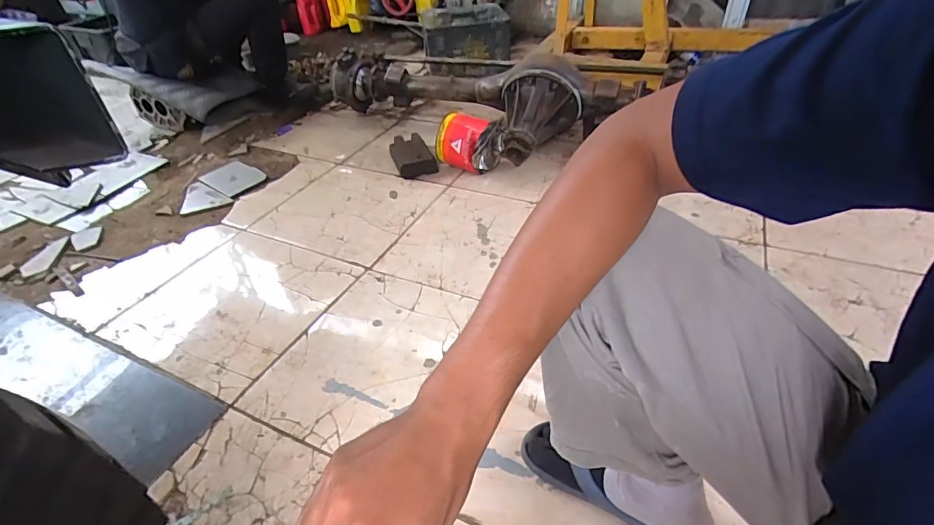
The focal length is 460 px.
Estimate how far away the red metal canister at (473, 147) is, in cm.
140.3
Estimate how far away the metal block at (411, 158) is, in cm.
148.0
